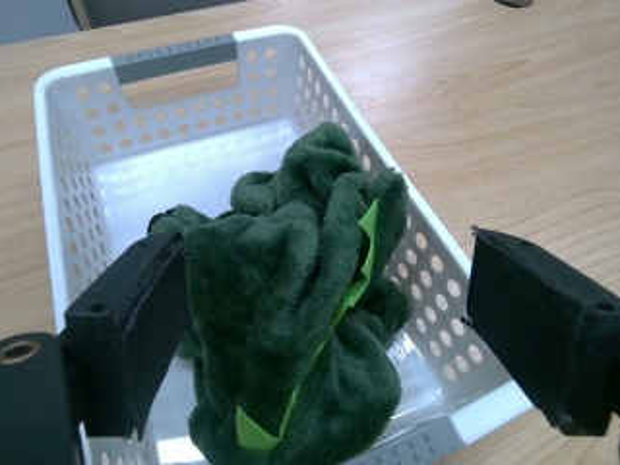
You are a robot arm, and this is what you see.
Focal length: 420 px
Query: What's the distance to the surface at (x=150, y=254) from the camera position?
Result: roughly 84mm
Query: Depth of the surface at (x=595, y=345) from the viewer?
Result: roughly 69mm
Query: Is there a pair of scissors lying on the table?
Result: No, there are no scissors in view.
Query: What's the distance to the white perforated plastic basket at (x=72, y=204) from the camera position?
Result: roughly 218mm
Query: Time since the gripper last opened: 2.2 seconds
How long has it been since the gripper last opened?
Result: 2.2 seconds
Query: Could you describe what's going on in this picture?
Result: A white plastic basket with holes in its sides and gray handles sits on a light wood-grain surface. Inside it lies a crumpled, fuzzy dark green item with bright green pointed trim. Black gripper fingers reach in from both sides of the view.
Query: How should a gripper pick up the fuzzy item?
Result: Pinch a raised fold and lift gently.
Query: Does the crumpled dark green plush cloth at (x=291, y=310) sit beyond the 75mm mark from the camera? Reply YES or NO.
Result: YES
